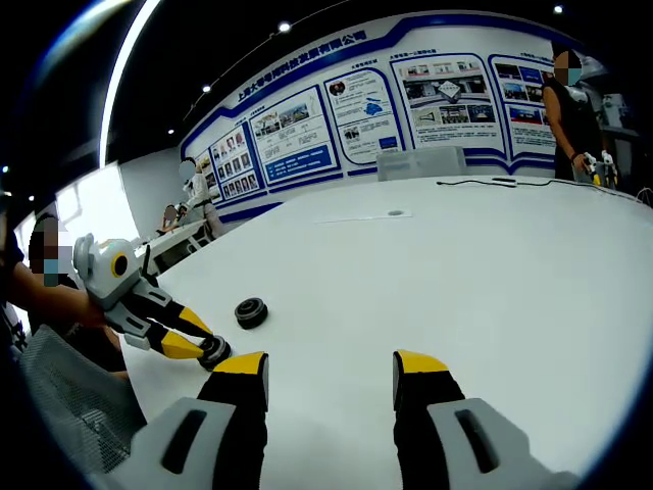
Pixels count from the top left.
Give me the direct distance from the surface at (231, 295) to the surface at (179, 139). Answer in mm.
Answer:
4623 millimetres
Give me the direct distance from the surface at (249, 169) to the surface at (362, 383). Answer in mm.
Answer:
3187 millimetres
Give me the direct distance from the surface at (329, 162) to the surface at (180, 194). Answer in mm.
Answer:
3116 millimetres
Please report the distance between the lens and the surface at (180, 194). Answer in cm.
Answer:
335.7 centimetres
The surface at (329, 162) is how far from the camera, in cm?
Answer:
229.0 centimetres
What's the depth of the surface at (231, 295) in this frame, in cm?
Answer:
33.1 centimetres
